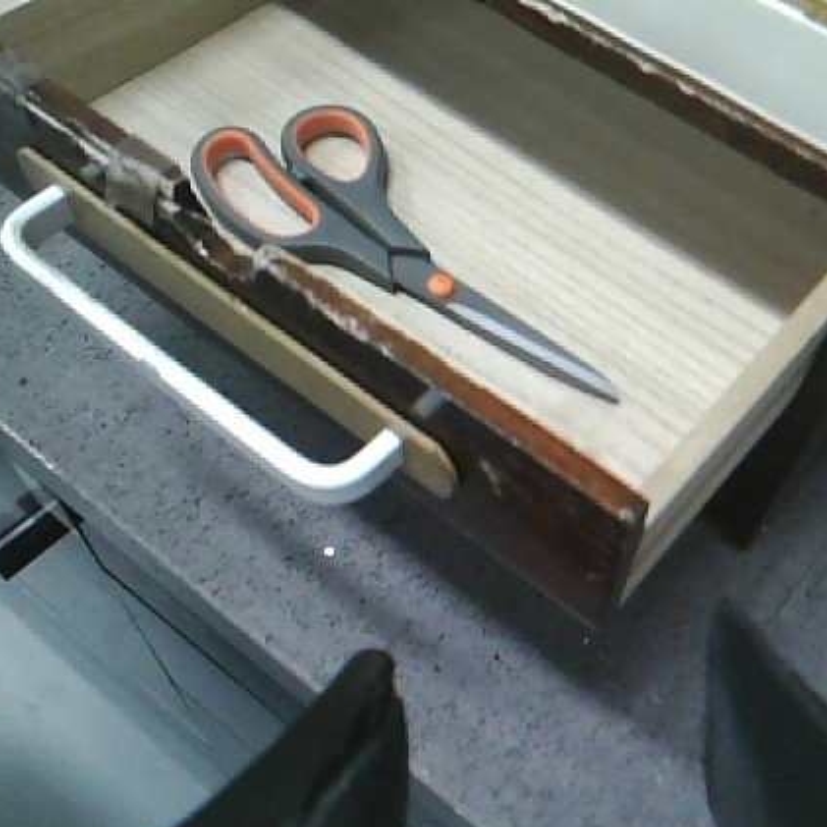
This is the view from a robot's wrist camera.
If this photo were turned upside down, would the white handle at [44, 215] show up to the left or right of the scissors at [354, 234]? Right
A person faces the camera. To push the white handle at [44, 215] toward the scissors at [354, 234], which way should they slide it, their right or left? Left
